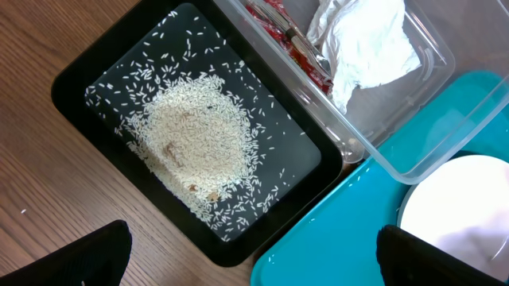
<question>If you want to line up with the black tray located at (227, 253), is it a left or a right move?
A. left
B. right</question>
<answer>A</answer>
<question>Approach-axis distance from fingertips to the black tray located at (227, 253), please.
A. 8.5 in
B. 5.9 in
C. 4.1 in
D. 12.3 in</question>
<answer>B</answer>
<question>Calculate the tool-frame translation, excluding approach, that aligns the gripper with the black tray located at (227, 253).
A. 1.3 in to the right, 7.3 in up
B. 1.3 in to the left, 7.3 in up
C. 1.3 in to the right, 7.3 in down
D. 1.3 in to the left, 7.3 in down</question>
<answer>D</answer>
